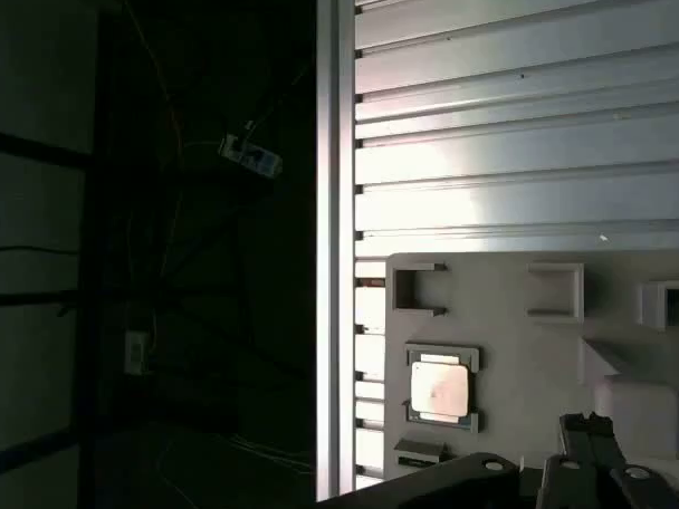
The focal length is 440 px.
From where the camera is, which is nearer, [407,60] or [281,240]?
[407,60]

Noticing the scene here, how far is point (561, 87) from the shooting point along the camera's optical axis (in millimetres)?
254

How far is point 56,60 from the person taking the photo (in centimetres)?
134.7

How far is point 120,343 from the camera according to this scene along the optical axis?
1412 mm

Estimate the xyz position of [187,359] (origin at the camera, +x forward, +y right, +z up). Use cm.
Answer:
(132.4, -45.8, -31.8)

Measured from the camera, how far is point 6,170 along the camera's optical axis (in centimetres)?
121.5

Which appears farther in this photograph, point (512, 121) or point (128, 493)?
point (128, 493)

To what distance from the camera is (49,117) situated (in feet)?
4.360

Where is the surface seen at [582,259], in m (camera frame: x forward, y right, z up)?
(0.245, 0.136, -0.003)

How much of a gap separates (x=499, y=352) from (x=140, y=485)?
4.912ft

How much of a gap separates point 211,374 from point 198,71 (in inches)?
35.85

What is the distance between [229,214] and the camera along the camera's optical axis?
1.285m

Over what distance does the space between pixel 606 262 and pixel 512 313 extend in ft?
0.188

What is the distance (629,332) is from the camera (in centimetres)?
23.3

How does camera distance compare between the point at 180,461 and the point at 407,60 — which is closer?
the point at 407,60

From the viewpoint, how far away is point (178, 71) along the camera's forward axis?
1378 millimetres

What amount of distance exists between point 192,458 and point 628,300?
1359mm

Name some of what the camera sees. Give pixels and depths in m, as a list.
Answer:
- cpu [440, 390]: 0.257 m
- tray [524, 344]: 0.247 m
